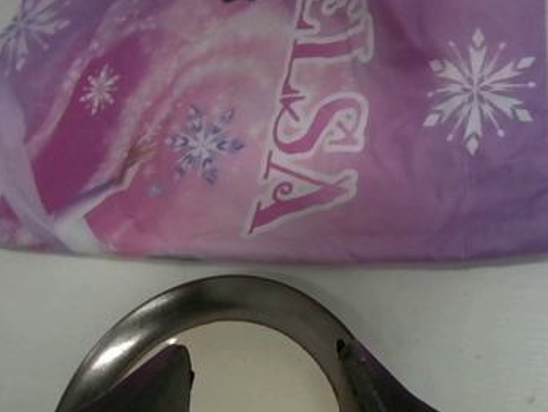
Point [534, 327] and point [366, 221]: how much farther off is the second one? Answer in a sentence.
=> It's 7.2 cm farther away.
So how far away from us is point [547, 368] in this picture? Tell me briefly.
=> 31.0 cm or so.
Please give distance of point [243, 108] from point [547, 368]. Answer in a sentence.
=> The distance is about 28.7 cm.
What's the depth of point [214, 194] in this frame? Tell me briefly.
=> Roughly 45.7 cm.
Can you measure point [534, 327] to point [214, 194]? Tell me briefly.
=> ~23.7 cm
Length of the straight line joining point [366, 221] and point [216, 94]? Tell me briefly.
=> Estimated: 18.3 cm.
